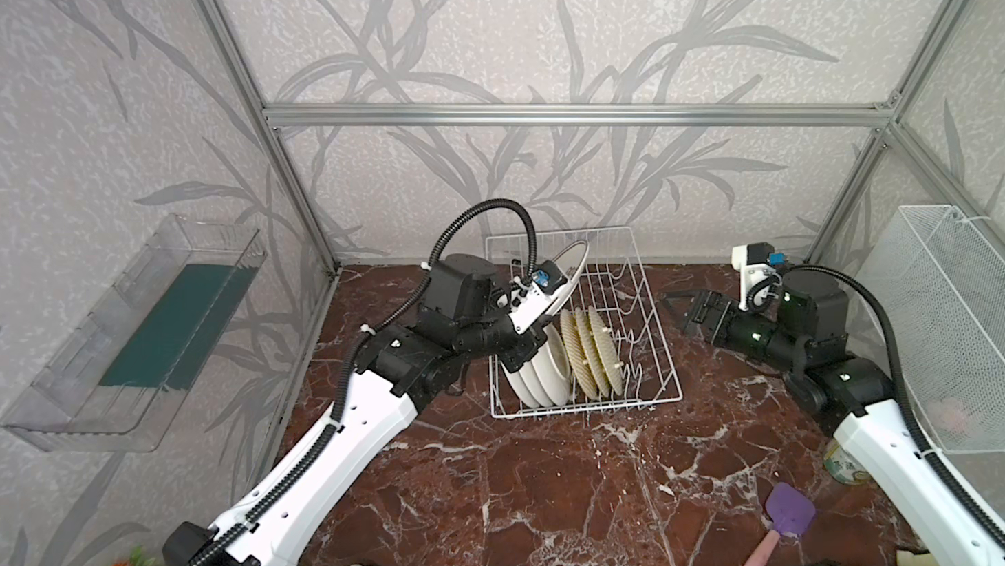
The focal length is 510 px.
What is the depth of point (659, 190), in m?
1.13
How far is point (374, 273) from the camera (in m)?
1.23
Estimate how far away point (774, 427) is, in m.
0.96
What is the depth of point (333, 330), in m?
1.12
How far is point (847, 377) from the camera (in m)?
0.53
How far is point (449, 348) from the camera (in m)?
0.54
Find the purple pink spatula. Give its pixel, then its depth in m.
(787, 511), 0.838 m
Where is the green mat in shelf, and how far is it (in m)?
(203, 304), 0.668 m
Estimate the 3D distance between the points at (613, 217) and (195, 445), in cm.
92.0
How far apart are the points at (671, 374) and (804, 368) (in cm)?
35.5
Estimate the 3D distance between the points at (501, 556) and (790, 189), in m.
0.96
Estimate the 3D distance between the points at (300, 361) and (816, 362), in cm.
100.9
